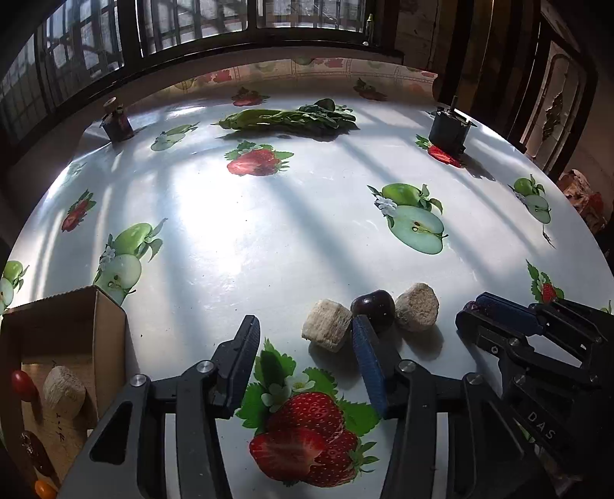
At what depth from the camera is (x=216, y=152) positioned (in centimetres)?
25.8

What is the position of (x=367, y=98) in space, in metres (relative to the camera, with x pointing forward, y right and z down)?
(0.412, 0.132, -0.346)

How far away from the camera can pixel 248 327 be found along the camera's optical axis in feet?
0.348

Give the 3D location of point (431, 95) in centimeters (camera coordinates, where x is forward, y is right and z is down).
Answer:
(44.7, 33.0, -43.3)

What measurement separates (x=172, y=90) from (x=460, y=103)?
4.337 feet

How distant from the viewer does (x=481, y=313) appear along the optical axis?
11.9 centimetres

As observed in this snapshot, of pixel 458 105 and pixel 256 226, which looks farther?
pixel 458 105

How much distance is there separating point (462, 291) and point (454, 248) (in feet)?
0.140

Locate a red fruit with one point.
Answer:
(19, 384)

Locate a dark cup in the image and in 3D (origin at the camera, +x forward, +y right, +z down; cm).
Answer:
(447, 132), at (26.8, 21.0, -18.8)

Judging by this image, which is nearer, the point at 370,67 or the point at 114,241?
the point at 114,241

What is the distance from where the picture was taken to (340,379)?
4.74 inches

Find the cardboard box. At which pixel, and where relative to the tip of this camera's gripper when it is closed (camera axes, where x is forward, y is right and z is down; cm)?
(111, 326), offset (-2.0, -12.6, 1.0)

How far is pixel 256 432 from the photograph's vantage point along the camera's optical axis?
101mm

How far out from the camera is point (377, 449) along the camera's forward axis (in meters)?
0.095

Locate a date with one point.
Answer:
(34, 452)

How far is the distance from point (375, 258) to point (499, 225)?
17.5 centimetres

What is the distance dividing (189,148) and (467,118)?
0.545 metres

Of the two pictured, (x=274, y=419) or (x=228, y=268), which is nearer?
(x=274, y=419)

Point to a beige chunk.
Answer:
[63,391]

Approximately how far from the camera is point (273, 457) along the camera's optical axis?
0.093 m

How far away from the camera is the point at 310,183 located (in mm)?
218

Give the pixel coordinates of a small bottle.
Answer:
(116, 123)
